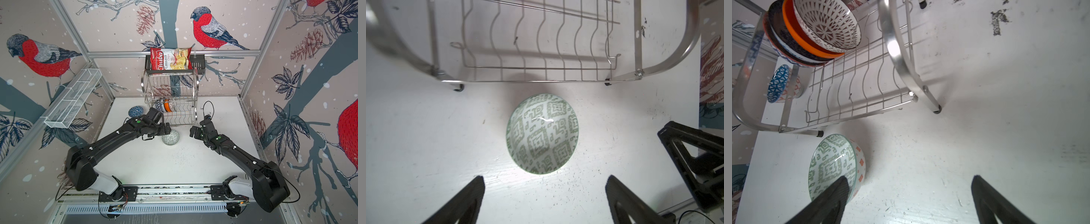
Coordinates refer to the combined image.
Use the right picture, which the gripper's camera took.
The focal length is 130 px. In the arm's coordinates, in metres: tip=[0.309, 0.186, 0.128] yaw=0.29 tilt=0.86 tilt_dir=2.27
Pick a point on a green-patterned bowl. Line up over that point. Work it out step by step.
Green-patterned bowl: at (832, 164)
Going straight down, the gripper lands at: (940, 166)
Error right in the image: about -0.217 m
Error up in the image: about -0.002 m
Image right, in the arm's axes = (cos(yaw), sin(yaw)) = (cos(0.29), sin(0.29)) = (0.958, 0.286)
Image up, in the arm's axes = (-sin(yaw), cos(yaw)) = (-0.286, 0.958)
Move = error right * image right + error up * image up = -0.217 * (0.958, 0.286) + (-0.002) * (-0.286, 0.958) = (-0.207, -0.064) m
New position = tip + move = (0.309, 0.186) + (-0.207, -0.064) = (0.102, 0.122) m
Length of the move = sqrt((-0.207)^2 + (-0.064)^2) = 0.217 m
Lined up before moving (within 0.02 m)? 0.217 >= 0.02, so no
